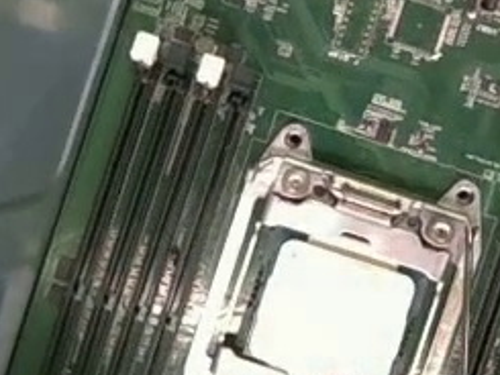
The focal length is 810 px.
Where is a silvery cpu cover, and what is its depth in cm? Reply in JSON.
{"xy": [358, 198], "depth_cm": 24.6}
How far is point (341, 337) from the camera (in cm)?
24.4
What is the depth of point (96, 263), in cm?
25.3
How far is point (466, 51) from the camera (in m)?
0.25
